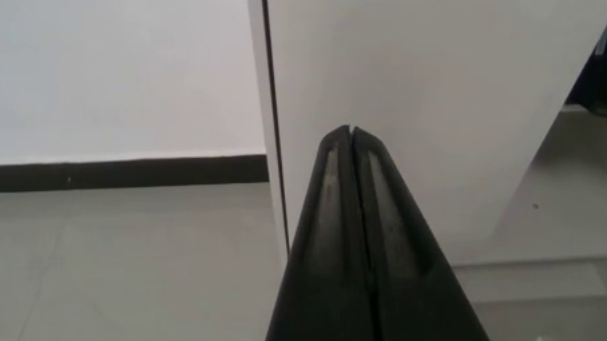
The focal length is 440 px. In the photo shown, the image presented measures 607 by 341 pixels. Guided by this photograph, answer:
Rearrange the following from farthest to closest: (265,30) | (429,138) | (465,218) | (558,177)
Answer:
1. (558,177)
2. (465,218)
3. (429,138)
4. (265,30)

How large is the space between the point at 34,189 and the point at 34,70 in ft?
0.693

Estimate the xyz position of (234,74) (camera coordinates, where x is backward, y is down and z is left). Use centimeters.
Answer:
(-54.4, -12.1, 8.6)

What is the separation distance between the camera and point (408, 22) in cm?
25.1

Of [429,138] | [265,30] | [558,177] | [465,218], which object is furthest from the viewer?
[558,177]

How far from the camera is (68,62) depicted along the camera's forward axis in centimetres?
53.0

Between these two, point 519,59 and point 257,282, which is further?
point 257,282

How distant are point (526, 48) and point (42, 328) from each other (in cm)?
63.6

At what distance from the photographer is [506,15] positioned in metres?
0.249

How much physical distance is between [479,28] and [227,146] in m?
0.432

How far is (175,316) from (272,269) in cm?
13.9

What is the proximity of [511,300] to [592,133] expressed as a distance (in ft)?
0.845

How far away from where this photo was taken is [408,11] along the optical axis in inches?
9.68

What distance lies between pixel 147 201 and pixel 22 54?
25.4 cm

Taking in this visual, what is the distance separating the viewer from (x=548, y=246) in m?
0.507

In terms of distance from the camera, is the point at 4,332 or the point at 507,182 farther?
the point at 4,332

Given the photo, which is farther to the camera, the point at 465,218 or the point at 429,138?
the point at 465,218

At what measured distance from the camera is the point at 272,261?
61.3 cm

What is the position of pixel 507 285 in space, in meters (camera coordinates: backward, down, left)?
(-0.591, 0.159, -0.282)

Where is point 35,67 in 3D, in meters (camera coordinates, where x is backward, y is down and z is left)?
(-0.534, -0.126, 0.328)

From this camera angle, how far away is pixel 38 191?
26.53 inches

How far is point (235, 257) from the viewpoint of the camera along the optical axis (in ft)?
2.023

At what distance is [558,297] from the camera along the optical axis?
590 millimetres
